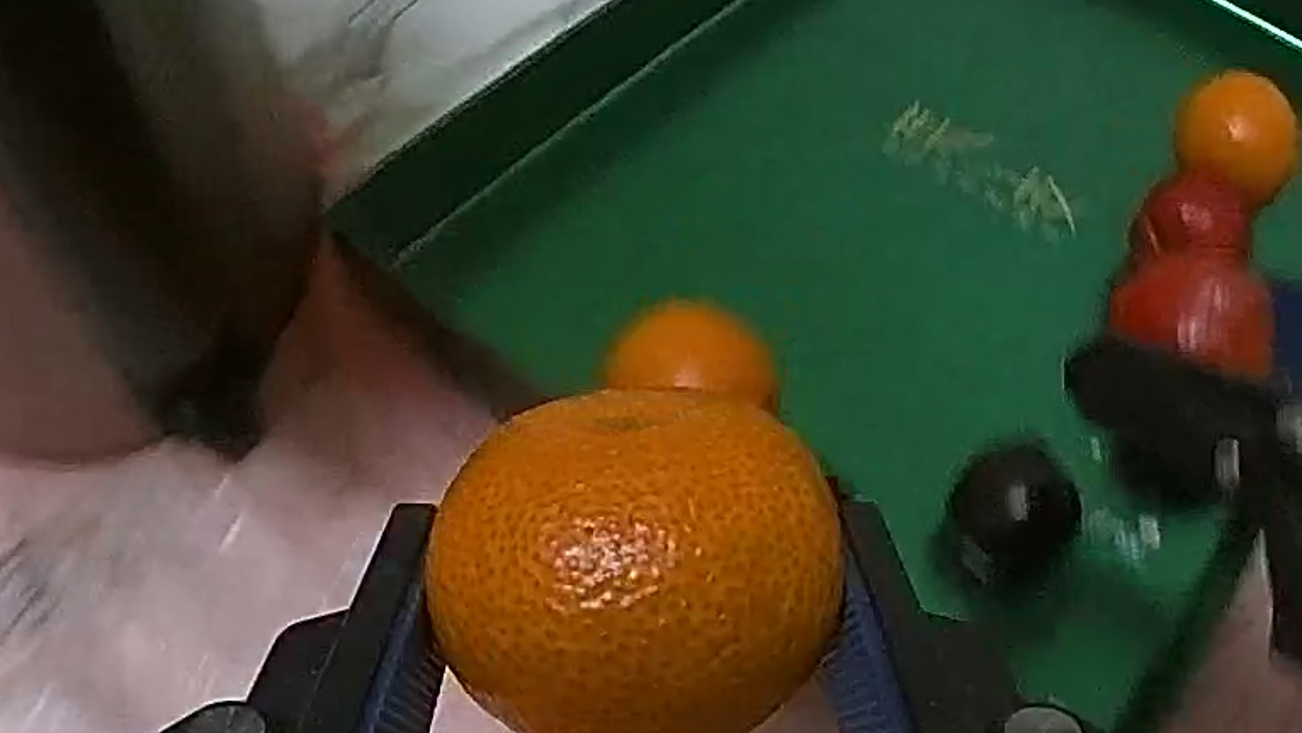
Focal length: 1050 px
(1) Suppose you stand behind the camera facing the same way. Which shoulder, left or right, is the dark round fruit near column 1013, row 516 closer to?
Solution: Right
(2) After turning this image a quarter turn clockwise, is the dark round fruit near column 1013, row 516 below or above the large orange mandarin near column 634, row 580?
Solution: Below
